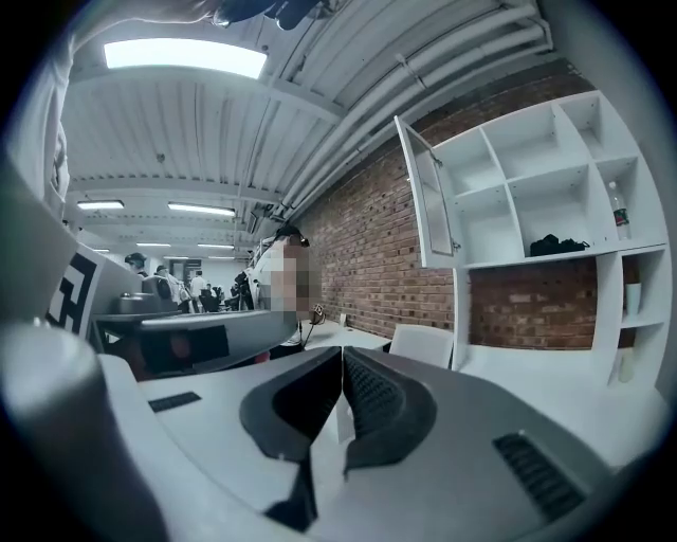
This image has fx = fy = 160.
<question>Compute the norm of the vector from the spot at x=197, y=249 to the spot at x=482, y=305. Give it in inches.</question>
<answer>Roughly 217.0 inches</answer>
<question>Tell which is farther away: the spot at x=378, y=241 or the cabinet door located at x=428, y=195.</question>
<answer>The spot at x=378, y=241</answer>
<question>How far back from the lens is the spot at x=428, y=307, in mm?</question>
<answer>Roughly 1008 millimeters</answer>
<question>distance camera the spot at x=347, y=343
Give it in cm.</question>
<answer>Roughly 122.3 centimeters</answer>
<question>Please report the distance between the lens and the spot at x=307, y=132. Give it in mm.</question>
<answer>Roughly 1493 millimeters</answer>
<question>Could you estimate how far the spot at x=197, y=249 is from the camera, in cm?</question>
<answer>Roughly 347.0 centimeters</answer>
